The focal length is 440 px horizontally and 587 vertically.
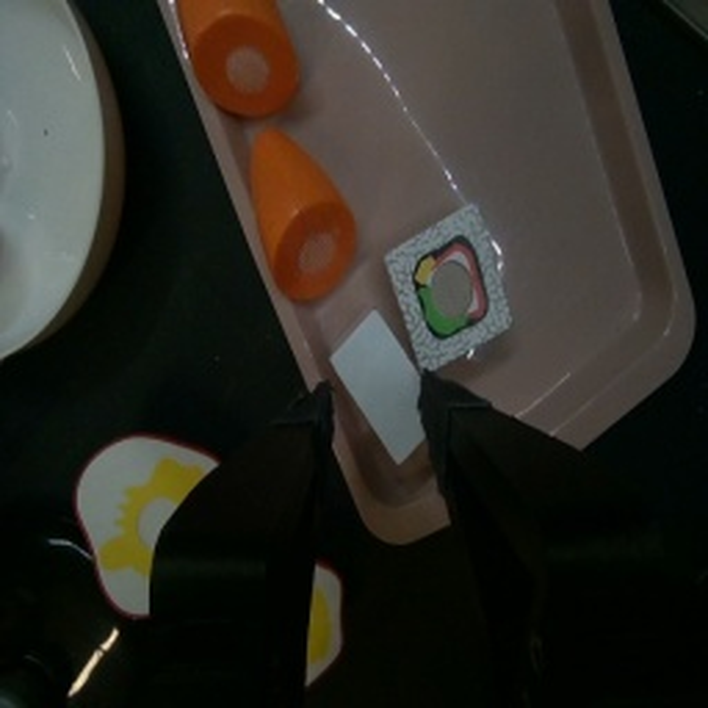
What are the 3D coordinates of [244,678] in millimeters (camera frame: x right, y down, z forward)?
(-17, 37, 66)

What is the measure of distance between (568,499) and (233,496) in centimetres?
6.2

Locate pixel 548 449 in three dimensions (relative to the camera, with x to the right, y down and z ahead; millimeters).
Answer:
(41, 16, 93)

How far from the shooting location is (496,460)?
9.3cm

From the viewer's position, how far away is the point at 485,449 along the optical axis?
3.91 inches

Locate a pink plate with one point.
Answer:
[595, 222]

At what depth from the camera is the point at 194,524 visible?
0.247 feet

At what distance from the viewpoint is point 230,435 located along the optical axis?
0.198m

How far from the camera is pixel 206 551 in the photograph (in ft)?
0.233

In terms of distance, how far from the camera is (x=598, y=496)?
0.077 metres

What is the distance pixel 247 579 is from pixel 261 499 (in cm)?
1.4

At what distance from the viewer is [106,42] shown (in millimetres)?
188

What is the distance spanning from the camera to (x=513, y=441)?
0.321 feet
